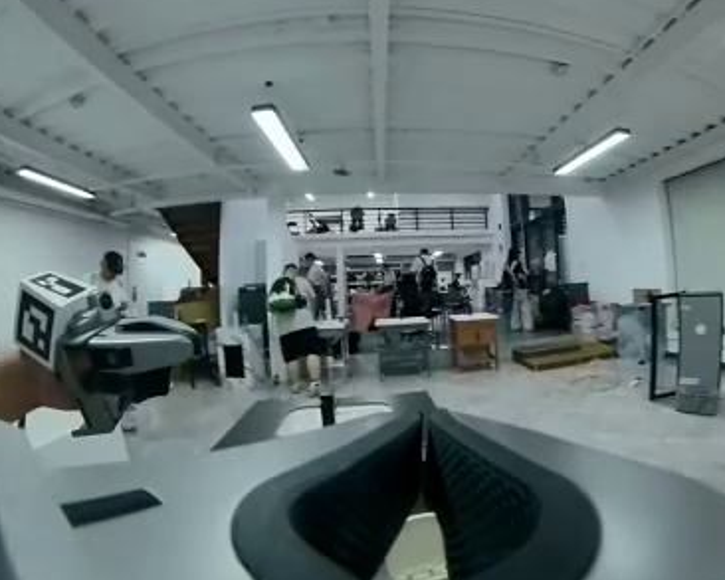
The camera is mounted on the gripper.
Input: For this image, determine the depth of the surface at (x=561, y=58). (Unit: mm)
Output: About 1480 mm from the camera.
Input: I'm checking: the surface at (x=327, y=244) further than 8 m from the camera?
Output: No.
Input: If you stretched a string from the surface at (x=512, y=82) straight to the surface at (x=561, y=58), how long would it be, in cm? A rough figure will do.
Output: About 45 cm apart.
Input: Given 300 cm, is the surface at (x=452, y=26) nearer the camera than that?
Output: Yes.
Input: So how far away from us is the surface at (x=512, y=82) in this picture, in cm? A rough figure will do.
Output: Estimated at 187 cm.
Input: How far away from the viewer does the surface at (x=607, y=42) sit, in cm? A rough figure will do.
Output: 120 cm.
